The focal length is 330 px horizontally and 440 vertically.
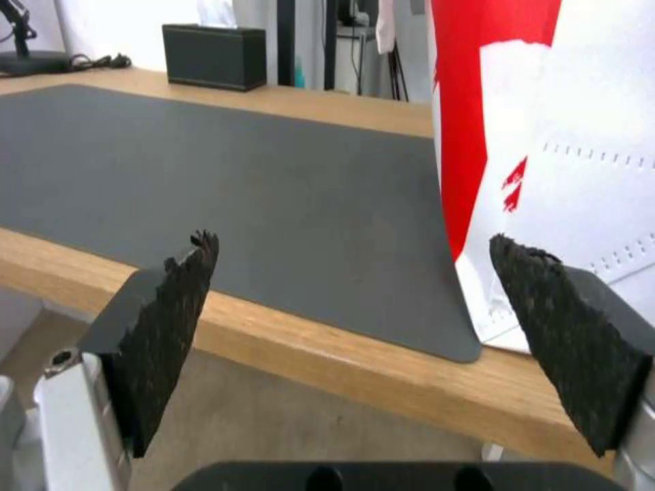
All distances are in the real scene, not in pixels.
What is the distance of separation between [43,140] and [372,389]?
0.527 m

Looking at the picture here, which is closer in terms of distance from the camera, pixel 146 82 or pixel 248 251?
pixel 248 251

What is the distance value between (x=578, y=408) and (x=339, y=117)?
0.586m

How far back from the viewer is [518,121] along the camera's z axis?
0.179 m

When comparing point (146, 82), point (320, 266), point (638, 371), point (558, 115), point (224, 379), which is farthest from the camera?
point (224, 379)

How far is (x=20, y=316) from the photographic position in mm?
1217

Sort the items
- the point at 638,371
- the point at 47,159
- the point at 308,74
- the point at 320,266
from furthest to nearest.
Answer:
the point at 308,74, the point at 47,159, the point at 320,266, the point at 638,371

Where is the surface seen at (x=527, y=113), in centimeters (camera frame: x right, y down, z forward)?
(10.6, -5.2, 17.5)

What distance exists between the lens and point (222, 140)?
491mm

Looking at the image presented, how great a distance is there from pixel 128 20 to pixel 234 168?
76.8 centimetres

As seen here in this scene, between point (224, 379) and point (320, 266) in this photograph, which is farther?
point (224, 379)

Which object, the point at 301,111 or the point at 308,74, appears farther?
the point at 308,74

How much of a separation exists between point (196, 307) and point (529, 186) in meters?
0.174

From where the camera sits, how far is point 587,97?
0.162 meters

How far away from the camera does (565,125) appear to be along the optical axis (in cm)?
16.8

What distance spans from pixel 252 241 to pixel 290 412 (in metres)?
0.855

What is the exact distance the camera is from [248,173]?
15.88 inches

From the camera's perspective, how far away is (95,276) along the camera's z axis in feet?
0.852

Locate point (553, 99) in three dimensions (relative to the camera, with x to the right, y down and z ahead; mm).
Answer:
(115, -55, 168)

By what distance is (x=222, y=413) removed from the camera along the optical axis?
3.348 ft

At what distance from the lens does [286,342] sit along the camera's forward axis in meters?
0.209

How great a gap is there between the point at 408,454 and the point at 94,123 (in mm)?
985

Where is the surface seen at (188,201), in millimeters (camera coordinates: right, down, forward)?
(-145, -34, 346)
